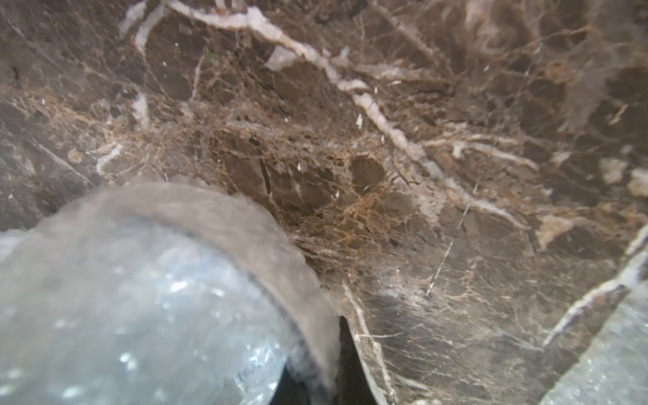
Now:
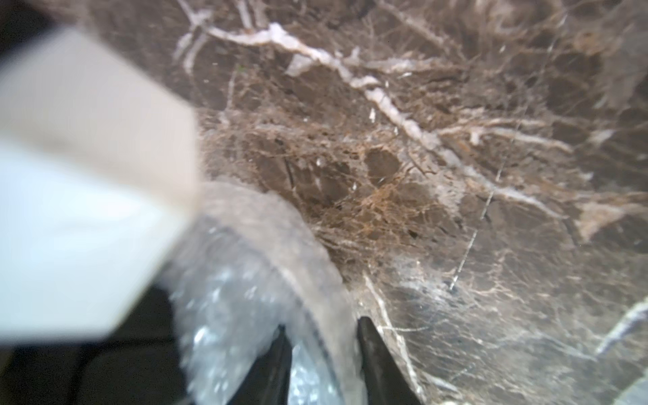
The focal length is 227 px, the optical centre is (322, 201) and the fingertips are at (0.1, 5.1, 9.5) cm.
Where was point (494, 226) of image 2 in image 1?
[469, 235]
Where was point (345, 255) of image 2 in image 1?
[324, 265]
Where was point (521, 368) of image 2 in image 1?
[484, 363]
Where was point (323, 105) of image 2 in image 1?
[307, 106]
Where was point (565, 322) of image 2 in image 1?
[521, 320]
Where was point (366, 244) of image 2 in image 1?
[347, 253]
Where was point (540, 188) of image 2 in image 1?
[510, 201]
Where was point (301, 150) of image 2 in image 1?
[281, 153]
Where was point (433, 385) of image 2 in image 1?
[406, 386]
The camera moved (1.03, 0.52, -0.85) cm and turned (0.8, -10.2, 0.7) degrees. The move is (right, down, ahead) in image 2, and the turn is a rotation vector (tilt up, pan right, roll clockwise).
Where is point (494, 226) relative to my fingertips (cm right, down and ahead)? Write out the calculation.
Match in image 1: (469, 235)
Lens distortion: small
Without the rotation = (469, 235) rotated by (-0.8, 10.2, -0.7) degrees = (536, 241)
Parallax in x = 536 − 494 = 42 px
Pixels from centre = 536 − 322 = 214 px
Depth = (focal length × move right − pixels from centre × move ahead) ÷ parallax = (227 × 1.03 − 214 × (-0.85)) ÷ 42 = (233.81 − (-181.9)) ÷ 42 = 415.71 ÷ 42 = 9.9 cm
Right of the camera = (x − centre x) × depth ÷ focal length = (494 − 322) × 9.9 ÷ 227 = 7.5 cm
Down from the camera = (y − centre y) × depth ÷ focal length = (226 − 201) × 9.9 ÷ 227 = 1.1 cm
From the fingertips = (right, down, depth) − fingertips = (7.5, 1.1, 9.9) − (0.1, 5.1, 9.5) = (7.4, -4.0, 0.4) cm
Between the fingers? no
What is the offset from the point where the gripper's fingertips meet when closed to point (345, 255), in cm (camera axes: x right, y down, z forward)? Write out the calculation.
Match in image 1: (324, 265)
Lens distortion: small
Without the rotation = (324, 265) rotated by (-0.8, 10.2, -0.7) degrees = (366, 269)
Parallax in x = 366 − 345 = 21 px
Pixels from centre = 366 − 322 = 44 px
Depth = (focal length × move right − pixels from centre × move ahead) ÷ parallax = (227 × 1.03 − 44 × (-0.85)) ÷ 21 = (233.81 − (-37.4)) ÷ 21 = 271.21 ÷ 21 = 12.9 cm
Right of the camera ≈ 1.3 cm
Down from the camera ≈ 2.9 cm
From the fingertips = (right, down, depth) − fingertips = (1.3, 2.9, 12.9) − (0.1, 5.1, 9.5) = (1.2, -2.2, 3.4) cm
Between the fingers? no
